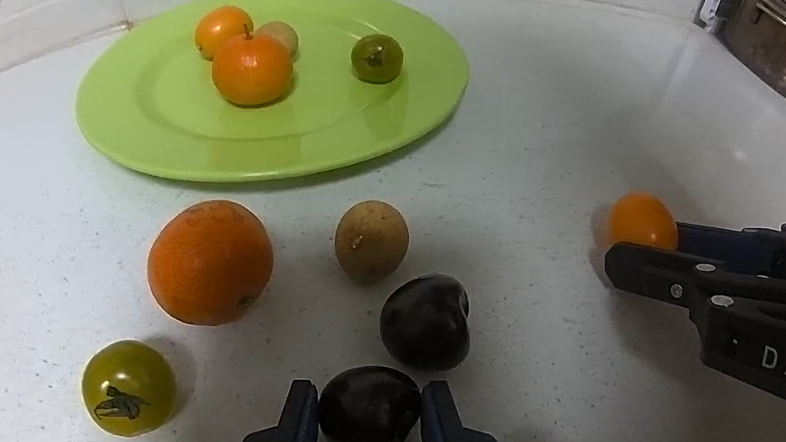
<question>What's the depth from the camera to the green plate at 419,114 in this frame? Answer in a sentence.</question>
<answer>Measured from the camera, the green plate at 419,114 is 20.3 cm away.</answer>
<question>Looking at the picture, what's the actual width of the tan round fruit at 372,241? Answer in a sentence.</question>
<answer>To fit around the tan round fruit at 372,241, the fingers should spread 2.7 cm.</answer>
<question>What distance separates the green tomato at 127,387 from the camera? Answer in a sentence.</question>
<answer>Relative to the camera, the green tomato at 127,387 sits at a depth of 11.2 cm.</answer>
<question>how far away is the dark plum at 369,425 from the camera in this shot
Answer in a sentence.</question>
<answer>The dark plum at 369,425 appears at a camera distance of 11.3 cm.</answer>
